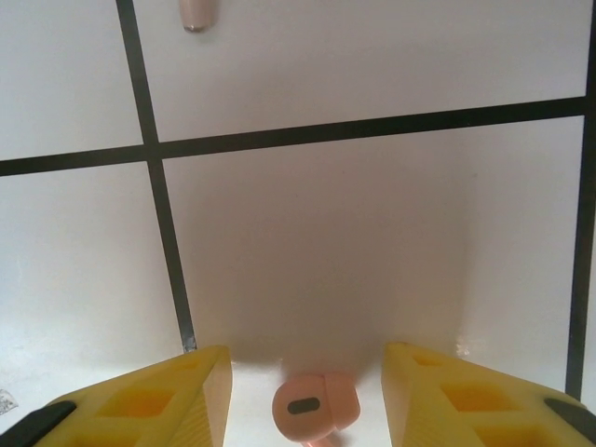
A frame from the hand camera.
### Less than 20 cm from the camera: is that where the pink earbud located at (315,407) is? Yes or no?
yes

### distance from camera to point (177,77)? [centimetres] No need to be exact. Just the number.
8

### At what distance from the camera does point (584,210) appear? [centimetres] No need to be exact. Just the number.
8

